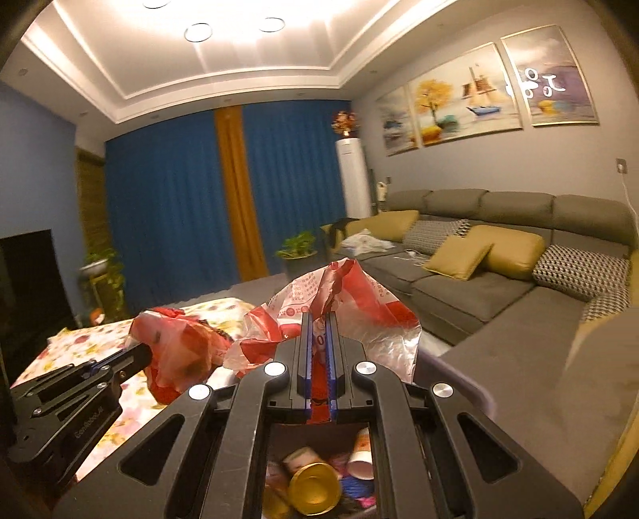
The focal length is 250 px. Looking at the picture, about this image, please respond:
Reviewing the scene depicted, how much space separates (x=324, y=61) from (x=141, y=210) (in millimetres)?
2961

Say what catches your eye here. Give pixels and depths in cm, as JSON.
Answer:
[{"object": "bin", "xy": [471, 389], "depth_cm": 18.9}]

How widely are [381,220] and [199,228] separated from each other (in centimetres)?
221.3

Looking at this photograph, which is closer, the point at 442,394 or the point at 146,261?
the point at 442,394

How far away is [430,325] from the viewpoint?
138.4 centimetres

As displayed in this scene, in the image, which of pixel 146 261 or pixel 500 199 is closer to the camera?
pixel 500 199

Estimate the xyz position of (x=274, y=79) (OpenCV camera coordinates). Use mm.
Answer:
(-536, -2268, 2439)

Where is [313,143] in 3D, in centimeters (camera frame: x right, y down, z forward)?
(-5.9, -164.5, 316.3)

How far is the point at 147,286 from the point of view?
268.1 cm

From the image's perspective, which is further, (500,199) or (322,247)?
(322,247)

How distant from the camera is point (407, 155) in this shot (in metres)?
2.536

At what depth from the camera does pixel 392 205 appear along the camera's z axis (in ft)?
9.249

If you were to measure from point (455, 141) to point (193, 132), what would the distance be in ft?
10.028

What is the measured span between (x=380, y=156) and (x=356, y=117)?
830mm

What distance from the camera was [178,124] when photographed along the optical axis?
2512 millimetres

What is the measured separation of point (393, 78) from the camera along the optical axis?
225.6 centimetres

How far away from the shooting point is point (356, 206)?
10.652 feet

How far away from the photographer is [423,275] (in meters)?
1.556
